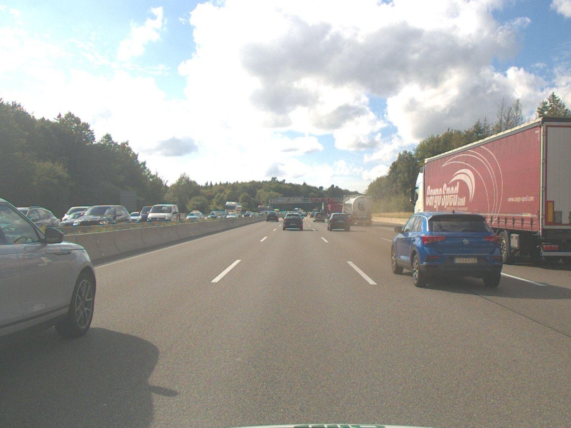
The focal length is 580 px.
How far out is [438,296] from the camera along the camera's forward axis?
34.3 ft

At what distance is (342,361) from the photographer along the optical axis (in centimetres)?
593

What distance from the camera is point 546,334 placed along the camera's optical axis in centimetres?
722

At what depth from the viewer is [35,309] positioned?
581 cm

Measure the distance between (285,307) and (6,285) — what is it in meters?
4.82

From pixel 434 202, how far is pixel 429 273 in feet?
53.8

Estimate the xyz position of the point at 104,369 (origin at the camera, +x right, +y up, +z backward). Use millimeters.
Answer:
(-1735, -1425, -5626)

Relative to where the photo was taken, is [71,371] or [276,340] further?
[276,340]

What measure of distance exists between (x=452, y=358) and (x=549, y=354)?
1.18 m

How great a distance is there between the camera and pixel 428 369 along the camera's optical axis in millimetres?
5665

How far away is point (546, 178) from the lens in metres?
14.7

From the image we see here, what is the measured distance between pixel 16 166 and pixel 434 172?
59.2 metres

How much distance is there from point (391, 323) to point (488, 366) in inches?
90.0

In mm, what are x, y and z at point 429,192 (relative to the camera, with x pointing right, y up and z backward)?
(6995, 977, -27767)

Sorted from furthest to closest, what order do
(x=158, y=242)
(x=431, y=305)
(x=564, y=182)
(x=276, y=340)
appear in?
1. (x=158, y=242)
2. (x=564, y=182)
3. (x=431, y=305)
4. (x=276, y=340)

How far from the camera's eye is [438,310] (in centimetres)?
891

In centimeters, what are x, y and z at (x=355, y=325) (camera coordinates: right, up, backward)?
(95, -145, -779)

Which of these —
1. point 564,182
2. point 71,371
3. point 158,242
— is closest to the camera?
point 71,371

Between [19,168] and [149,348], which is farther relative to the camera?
[19,168]

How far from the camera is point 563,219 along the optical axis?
1354cm

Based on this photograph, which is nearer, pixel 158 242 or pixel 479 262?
pixel 479 262

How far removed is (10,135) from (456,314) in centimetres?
6901

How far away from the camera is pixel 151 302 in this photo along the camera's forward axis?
32.2ft
